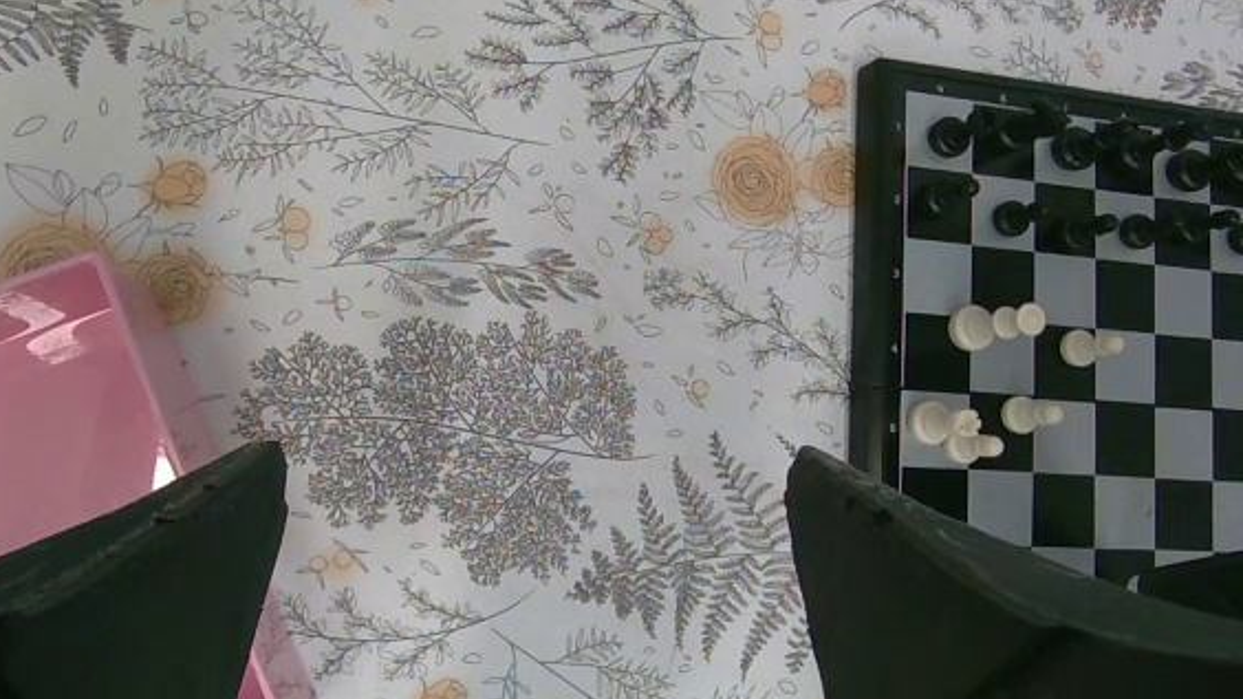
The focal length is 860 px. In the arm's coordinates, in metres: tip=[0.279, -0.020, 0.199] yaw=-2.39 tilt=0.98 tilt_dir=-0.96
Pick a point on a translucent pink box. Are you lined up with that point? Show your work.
Translucent pink box: at (5, 413)
Where the gripper would land, going straight down: (436, 452)
Gap right in the image ~ -0.153 m
Gap up in the image ~ 0.012 m
Image right, in the arm's axes = (cos(yaw), sin(yaw)) = (cos(-2.39), sin(-2.39)) = (-0.731, -0.683)
Image up, in the arm's axes = (-sin(yaw), cos(yaw)) = (0.683, -0.731)
Move = gap right * image right + gap up * image up = -0.153 * (-0.731, -0.683) + 0.012 * (0.683, -0.731) = (0.120, 0.096) m
New position = tip + move = (0.279, -0.020) + (0.120, 0.096) = (0.399, 0.076) m
Distance to move = sqrt(0.120**2 + 0.096**2) = 0.154 m
Lined up (within 0.02 m)? 0.154 >= 0.02, so no
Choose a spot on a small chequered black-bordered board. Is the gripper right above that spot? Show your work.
Small chequered black-bordered board: at (1122, 490)
Where the gripper would land, going straight down: (436, 452)
Gap right in the image ~ 0.300 m
Gap up in the image ~ -0.016 m
Image right, in the arm's axes = (cos(yaw), sin(yaw)) = (cos(-2.39), sin(-2.39)) = (-0.731, -0.683)
Image up, in the arm's axes = (-sin(yaw), cos(yaw)) = (0.683, -0.731)
Move = gap right * image right + gap up * image up = 0.300 * (-0.731, -0.683) + (-0.016) * (0.683, -0.731) = (-0.230, -0.193) m
New position = tip + move = (0.279, -0.020) + (-0.230, -0.193) = (0.049, -0.213) m
Distance to move = sqrt((-0.230)**2 + (-0.193)**2) = 0.300 m
Lined up (within 0.02 m)? 0.300 >= 0.02, so no
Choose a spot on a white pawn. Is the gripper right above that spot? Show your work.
White pawn: at (1025, 413)
Where the gripper would land, going straight down: (436, 452)
Gap right in the image ~ 0.247 m
Gap up in the image ~ 0.018 m
Image right, in the arm's axes = (cos(yaw), sin(yaw)) = (cos(-2.39), sin(-2.39)) = (-0.731, -0.683)
Image up, in the arm's axes = (-sin(yaw), cos(yaw)) = (0.683, -0.731)
Move = gap right * image right + gap up * image up = 0.247 * (-0.731, -0.683) + 0.018 * (0.683, -0.731) = (-0.168, -0.182) m
New position = tip + move = (0.279, -0.020) + (-0.168, -0.182) = (0.111, -0.202) m
Distance to move = sqrt((-0.168)**2 + (-0.182)**2) = 0.248 m
Lined up (within 0.02 m)? 0.248 >= 0.02, so no
